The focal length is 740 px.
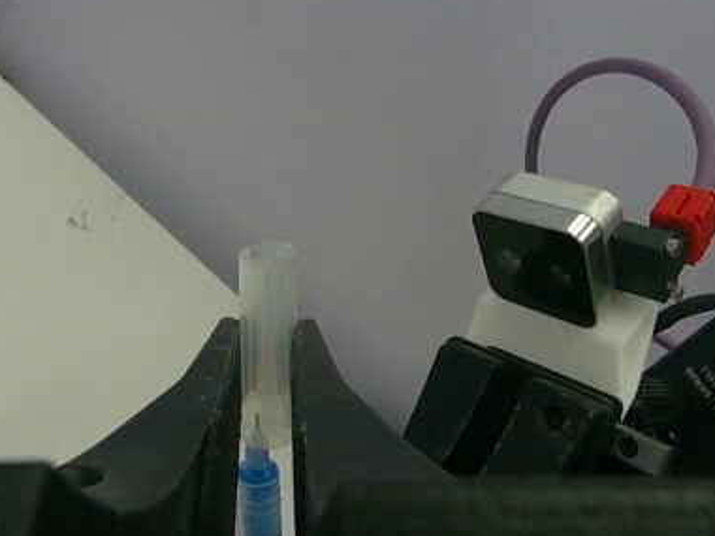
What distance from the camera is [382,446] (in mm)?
87

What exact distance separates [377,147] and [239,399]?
64.8 cm

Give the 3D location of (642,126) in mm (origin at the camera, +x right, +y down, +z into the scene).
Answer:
(255, -127, 674)

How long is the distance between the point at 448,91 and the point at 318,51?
0.466 feet

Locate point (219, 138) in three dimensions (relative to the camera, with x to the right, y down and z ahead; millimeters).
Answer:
(-157, -147, 821)

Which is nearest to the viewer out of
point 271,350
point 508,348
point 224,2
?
point 271,350

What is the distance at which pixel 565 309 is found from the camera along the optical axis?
23.9 centimetres

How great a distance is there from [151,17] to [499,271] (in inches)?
26.92

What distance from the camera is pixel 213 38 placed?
787mm

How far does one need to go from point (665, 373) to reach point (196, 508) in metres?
0.245

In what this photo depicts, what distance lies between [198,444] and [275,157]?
2.416ft

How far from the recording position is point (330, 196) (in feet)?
2.617

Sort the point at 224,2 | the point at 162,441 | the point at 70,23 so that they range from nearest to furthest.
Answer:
the point at 162,441
the point at 224,2
the point at 70,23

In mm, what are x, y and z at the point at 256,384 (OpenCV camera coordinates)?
(-20, 24, 148)

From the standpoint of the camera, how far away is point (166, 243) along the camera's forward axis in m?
0.810

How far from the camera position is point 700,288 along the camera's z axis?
701 mm

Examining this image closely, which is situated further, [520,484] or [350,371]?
[350,371]

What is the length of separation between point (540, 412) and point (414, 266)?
571mm

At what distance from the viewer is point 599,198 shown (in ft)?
0.746

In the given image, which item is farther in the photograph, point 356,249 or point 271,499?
point 356,249

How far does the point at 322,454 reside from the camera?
8.3 cm

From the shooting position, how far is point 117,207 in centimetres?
80.4
